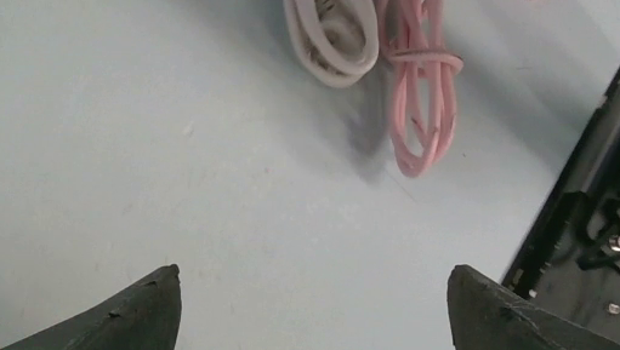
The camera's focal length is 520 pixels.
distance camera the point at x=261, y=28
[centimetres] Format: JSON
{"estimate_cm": 33.5}
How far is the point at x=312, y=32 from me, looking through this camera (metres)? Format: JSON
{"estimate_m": 0.316}
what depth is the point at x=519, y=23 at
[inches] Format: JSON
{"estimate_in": 16.5}
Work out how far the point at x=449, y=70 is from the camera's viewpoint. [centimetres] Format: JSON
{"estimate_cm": 33.5}
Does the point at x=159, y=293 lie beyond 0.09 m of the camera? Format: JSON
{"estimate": true}
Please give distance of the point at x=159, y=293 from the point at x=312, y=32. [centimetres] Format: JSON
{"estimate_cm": 22.4}
